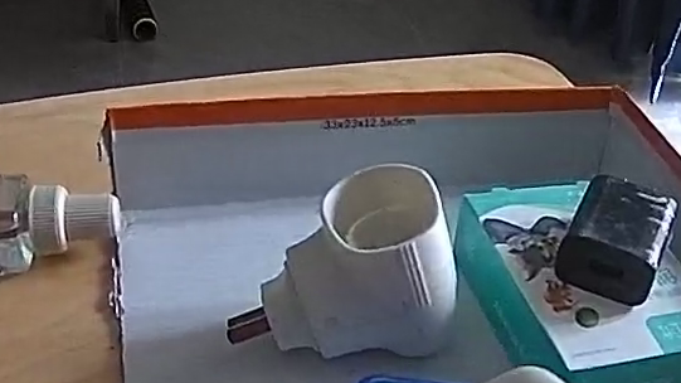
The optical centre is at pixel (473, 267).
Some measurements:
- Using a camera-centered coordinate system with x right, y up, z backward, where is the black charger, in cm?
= (5.1, 0.9, -30.9)
